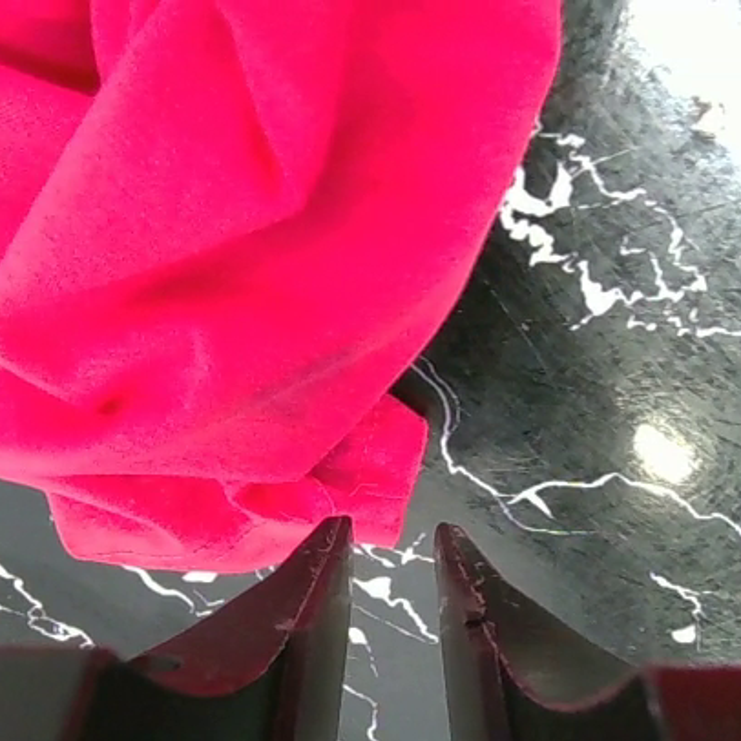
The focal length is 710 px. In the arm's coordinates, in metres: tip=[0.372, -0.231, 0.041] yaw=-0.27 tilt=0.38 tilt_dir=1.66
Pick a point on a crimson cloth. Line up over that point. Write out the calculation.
Crimson cloth: at (141, 245)
Going straight down, the gripper lands at: (402, 500)
Error right in the image ≈ -0.038 m
Error up in the image ≈ 0.062 m
Image right, in the arm's axes = (cos(yaw), sin(yaw)) = (cos(-0.27), sin(-0.27)) = (0.964, -0.267)
Image up, in the arm's axes = (-sin(yaw), cos(yaw)) = (0.267, 0.964)
Move = error right · image right + error up · image up = -0.038 · (0.964, -0.267) + 0.062 · (0.267, 0.964) = (-0.020, 0.070) m
Goal = tip + move = (0.372, -0.231) + (-0.020, 0.070) = (0.352, -0.161) m
Length of the move = √((-0.020)² + 0.070²) = 0.073 m
Already lined up (within 0.02 m)? 0.073 ≥ 0.02, so no
